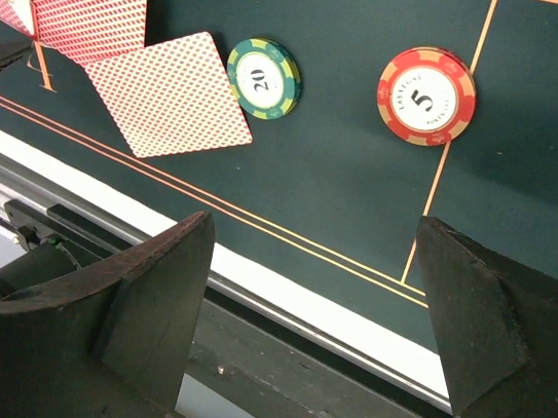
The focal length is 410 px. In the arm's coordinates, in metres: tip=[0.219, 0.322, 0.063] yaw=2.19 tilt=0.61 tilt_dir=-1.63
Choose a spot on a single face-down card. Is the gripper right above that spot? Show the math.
Single face-down card: at (169, 93)
Going straight down, the gripper lands at: (374, 160)
Gap right in the picture ≈ -0.117 m
Gap up in the picture ≈ 0.018 m
Picture right, in the arm's axes = (cos(yaw), sin(yaw)) = (cos(2.19), sin(2.19)) = (-0.580, 0.814)
Picture up, in the arm's axes = (-sin(yaw), cos(yaw)) = (-0.814, -0.580)
Move = gap right × picture right + gap up × picture up = -0.117 × (-0.580, 0.814) + 0.018 × (-0.814, -0.580) = (0.053, -0.106) m
Target = tip + move = (0.219, 0.322) + (0.053, -0.106) = (0.272, 0.216) m
Distance to move = √(0.053² + (-0.106)²) = 0.119 m
Lined up (within 0.02 m)? 0.119 ≥ 0.02, so no
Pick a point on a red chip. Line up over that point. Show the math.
Red chip: at (428, 96)
Going straight down, the gripper lands at: (374, 160)
Gap right in the picture ≈ 0.022 m
Gap up in the picture ≈ 0.037 m
Picture right, in the arm's axes = (cos(yaw), sin(yaw)) = (cos(2.19), sin(2.19)) = (-0.580, 0.814)
Picture up, in the arm's axes = (-sin(yaw), cos(yaw)) = (-0.814, -0.580)
Move = gap right × picture right + gap up × picture up = 0.022 × (-0.580, 0.814) + 0.037 × (-0.814, -0.580) = (-0.043, -0.004) m
Target = tip + move = (0.219, 0.322) + (-0.043, -0.004) = (0.176, 0.318) m
Distance to move = √((-0.043)² + (-0.004)²) = 0.043 m
Lined up before the move (within 0.02 m)? 0.043 ≥ 0.02, so no
